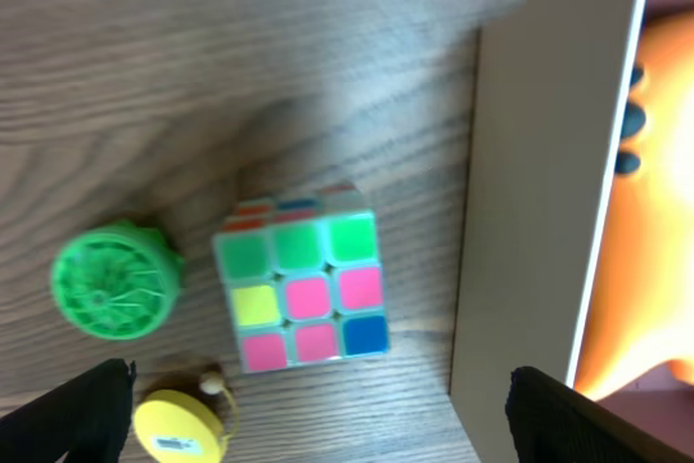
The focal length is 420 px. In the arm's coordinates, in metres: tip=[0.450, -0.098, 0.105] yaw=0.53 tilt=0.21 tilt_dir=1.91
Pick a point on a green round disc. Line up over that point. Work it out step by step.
Green round disc: at (117, 268)
Going straight down, the gripper lands at: (314, 288)
Error right in the image ≈ -0.084 m
Error up in the image ≈ -0.005 m (measured parallel to the ground, though from here the point appears above the landing spot)
Image right, in the arm's axes = (cos(yaw), sin(yaw)) = (cos(0.53), sin(0.53)) = (0.863, 0.506)
Image up, in the arm's axes = (-sin(yaw), cos(yaw)) = (-0.506, 0.863)
Move = error right * image right + error up * image up = -0.084 * (0.863, 0.506) + (-0.005) * (-0.506, 0.863) = (-0.070, -0.047) m
Goal = tip + move = (0.450, -0.098) + (-0.070, -0.047) = (0.380, -0.145) m
Distance to move = sqrt((-0.070)^2 + (-0.047)^2) = 0.084 m
Lined up already (within 0.02 m)? 0.084 >= 0.02, so no
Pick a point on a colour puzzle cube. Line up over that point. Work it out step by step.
Colour puzzle cube: at (293, 245)
Going straight down, the gripper lands at: (314, 288)
Error right in the image ≈ -0.007 m
Error up in the image ≈ 0.016 m
Image right, in the arm's axes = (cos(yaw), sin(yaw)) = (cos(0.53), sin(0.53)) = (0.863, 0.506)
Image up, in the arm's axes = (-sin(yaw), cos(yaw)) = (-0.506, 0.863)
Move = error right * image right + error up * image up = -0.007 * (0.863, 0.506) + 0.016 * (-0.506, 0.863) = (-0.014, 0.010) m
Goal = tip + move = (0.450, -0.098) + (-0.014, 0.010) = (0.436, -0.088) m
Distance to move = sqrt((-0.014)^2 + 0.010^2) = 0.017 m
Lined up already (within 0.02 m)? 0.017 < 0.02, so yes
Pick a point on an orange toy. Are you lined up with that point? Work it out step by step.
Orange toy: at (659, 319)
Going straight down, the gripper lands at: (314, 288)
Error right in the image ≈ 0.128 m
Error up in the image ≈ -0.011 m
Image right, in the arm's axes = (cos(yaw), sin(yaw)) = (cos(0.53), sin(0.53)) = (0.863, 0.506)
Image up, in the arm's axes = (-sin(yaw), cos(yaw)) = (-0.506, 0.863)
Move = error right * image right + error up * image up = 0.128 * (0.863, 0.506) + (-0.011) * (-0.506, 0.863) = (0.116, 0.055) m
Goal = tip + move = (0.450, -0.098) + (0.116, 0.055) = (0.566, -0.043) m
Distance to move = sqrt(0.116^2 + 0.055^2) = 0.128 m
Lined up (within 0.02 m)? 0.128 >= 0.02, so no
